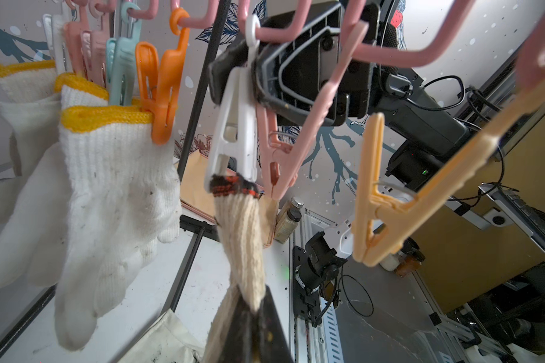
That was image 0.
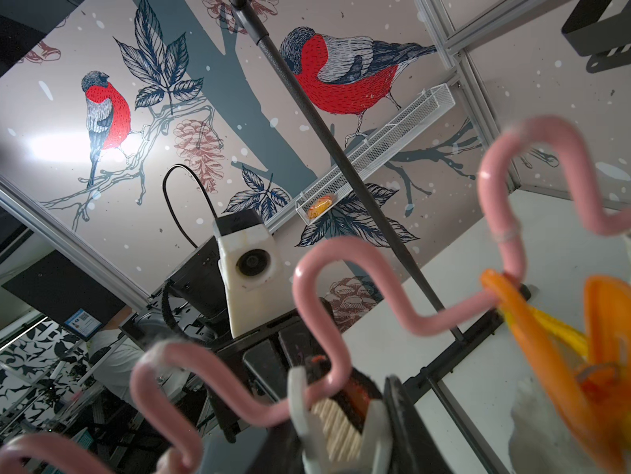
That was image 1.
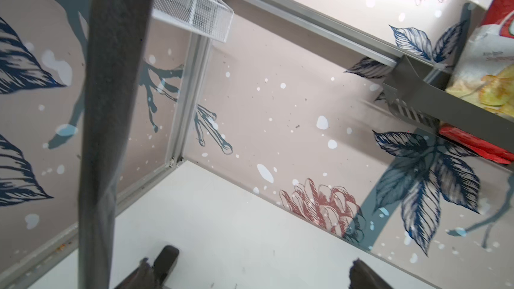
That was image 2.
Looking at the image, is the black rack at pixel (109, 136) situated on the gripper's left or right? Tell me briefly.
Going by the photo, left.
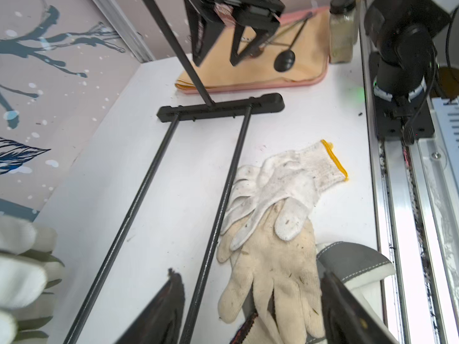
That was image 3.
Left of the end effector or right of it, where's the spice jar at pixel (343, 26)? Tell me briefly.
Right, I think.
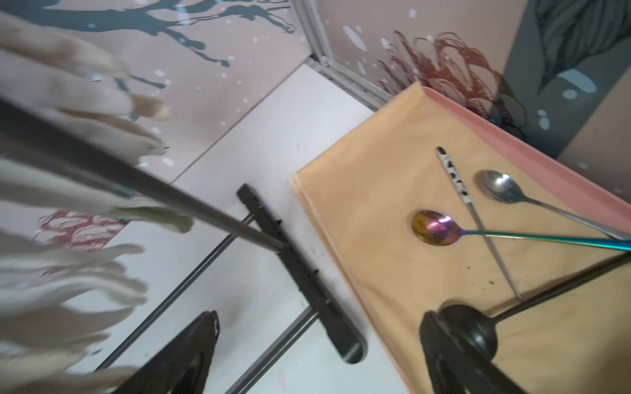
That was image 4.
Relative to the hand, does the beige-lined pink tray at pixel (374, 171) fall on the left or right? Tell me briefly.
Hmm, right.
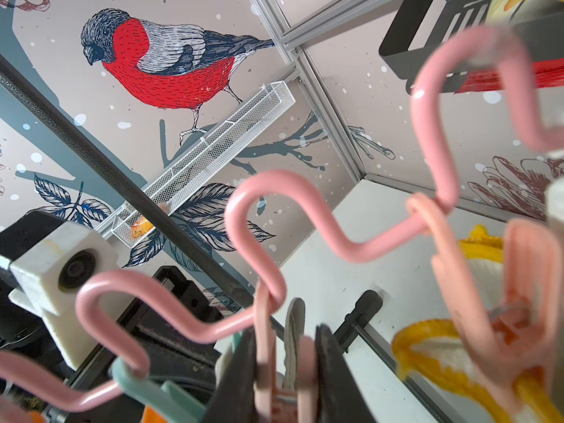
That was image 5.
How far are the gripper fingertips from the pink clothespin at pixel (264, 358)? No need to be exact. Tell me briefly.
approx 1in
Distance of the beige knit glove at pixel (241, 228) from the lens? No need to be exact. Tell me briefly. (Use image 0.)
Around 3in.
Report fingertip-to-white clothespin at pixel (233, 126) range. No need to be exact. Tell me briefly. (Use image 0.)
3in away.
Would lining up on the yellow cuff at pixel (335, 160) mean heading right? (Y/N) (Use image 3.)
Y
